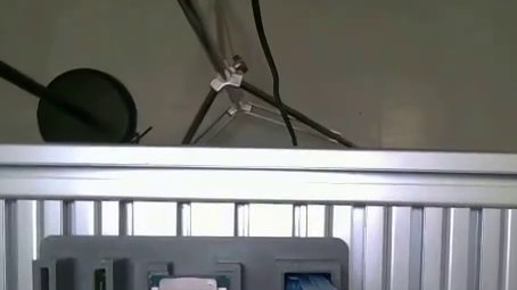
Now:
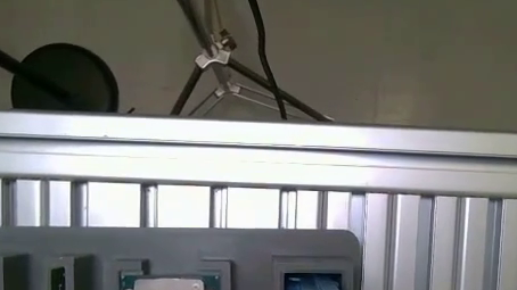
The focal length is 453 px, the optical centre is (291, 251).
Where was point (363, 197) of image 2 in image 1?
[363, 209]
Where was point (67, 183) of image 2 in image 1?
[112, 202]
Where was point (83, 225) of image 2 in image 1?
[125, 237]
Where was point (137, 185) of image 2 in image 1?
[174, 203]
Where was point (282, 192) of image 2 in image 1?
[295, 207]
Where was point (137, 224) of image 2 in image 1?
[172, 234]
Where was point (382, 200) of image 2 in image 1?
[379, 212]
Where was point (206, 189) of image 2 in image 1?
[231, 205]
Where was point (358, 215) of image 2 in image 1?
[359, 224]
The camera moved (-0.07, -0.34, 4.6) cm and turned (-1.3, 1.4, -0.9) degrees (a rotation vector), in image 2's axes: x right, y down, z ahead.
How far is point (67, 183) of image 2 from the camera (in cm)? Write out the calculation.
Same point in image 1: (112, 202)
Lens distortion: small
Corrected for the turn = (112, 202) rotated by (1.3, -1.4, 0.9) degrees = (99, 188)
Shift in x = 99 − 67 = 32 px
Pixels from centre = 99 − 291 = -192 px
Depth = (focal length × move right − pixels from centre × move ahead) ÷ shift = (453 × (-0.07) − (-192) × 4.6) ÷ 32 = (-31.71 − (-883.2)) ÷ 32 = 851.49 ÷ 32 = 26.6 cm
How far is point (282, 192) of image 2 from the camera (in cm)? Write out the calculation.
Same point in image 1: (295, 207)
Lens distortion: small
Corrected for the turn = (295, 207) rotated by (1.3, -1.4, 0.9) degrees = (285, 197)
Shift in y = 197 − 192 = 5 px, too small to triangulate
Depth by eye ≈ 26.2 cm
